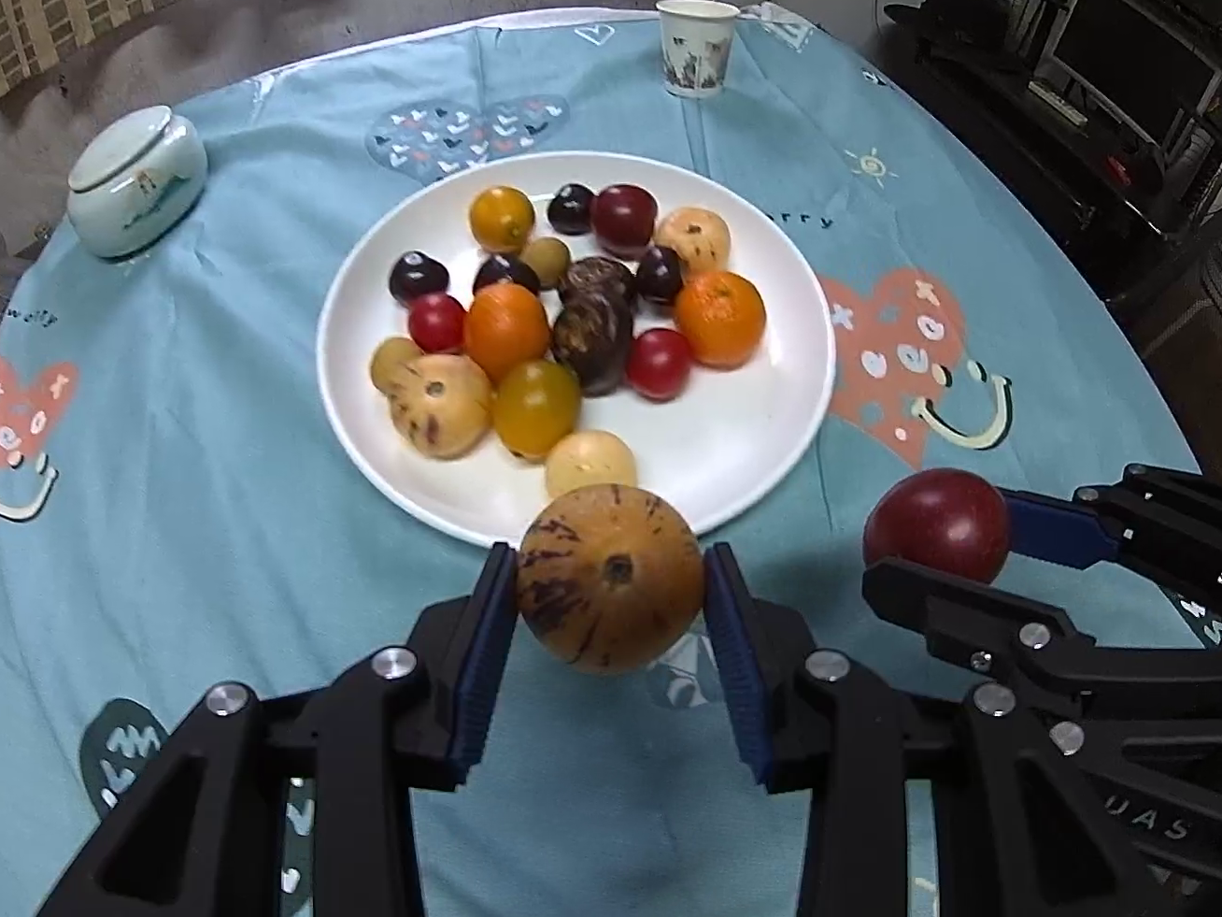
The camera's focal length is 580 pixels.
If the image is revealed gradually from the bottom up, which of the speckled tan fruit at (610,560) or the paper cup appears first?
Answer: The speckled tan fruit.
If a depth cutoff kept only the closer of the paper cup and the speckled tan fruit at (610,560), would the paper cup be kept?
Answer: No.
